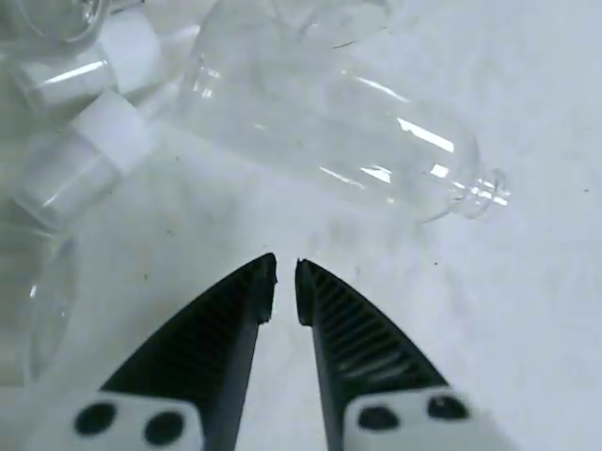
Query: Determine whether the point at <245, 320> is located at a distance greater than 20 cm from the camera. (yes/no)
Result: No.
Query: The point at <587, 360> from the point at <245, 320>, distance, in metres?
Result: 0.180 m.
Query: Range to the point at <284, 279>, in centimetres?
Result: 16.6 cm.
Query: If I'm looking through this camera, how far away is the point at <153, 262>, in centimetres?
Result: 15.4 cm.
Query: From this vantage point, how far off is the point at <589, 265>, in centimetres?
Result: 20.3 cm.
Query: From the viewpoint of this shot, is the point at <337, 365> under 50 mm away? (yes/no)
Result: No.
